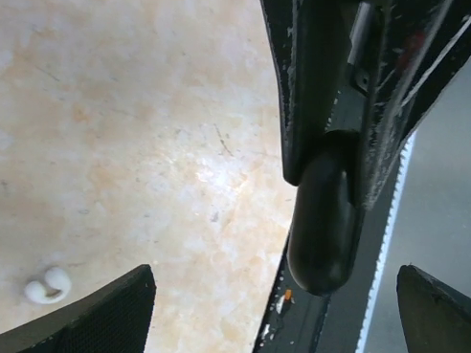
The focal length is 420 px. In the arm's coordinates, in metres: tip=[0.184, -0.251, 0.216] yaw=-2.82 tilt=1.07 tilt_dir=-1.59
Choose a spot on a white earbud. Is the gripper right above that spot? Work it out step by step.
White earbud: pixel (56, 279)
Spot straight below the gripper: (138, 271)
Offset right in the image ≈ -0.057 m
Offset up in the image ≈ -0.006 m
Image right, in the arm's axes = (cos(yaw), sin(yaw)) = (cos(-2.82), sin(-2.82)) = (-0.949, -0.316)
Image up, in the arm's axes = (-sin(yaw), cos(yaw)) = (0.316, -0.949)
Move = offset right × image right + offset up × image up = -0.057 × (-0.949, -0.316) + (-0.006) × (0.316, -0.949) = (0.052, 0.024) m
New position = tip + move = (0.184, -0.251) + (0.052, 0.024) = (0.236, -0.227) m
Length of the move = √(0.052² + 0.024²) = 0.057 m
Lined up (within 0.02 m)? 0.057 ≥ 0.02, so no
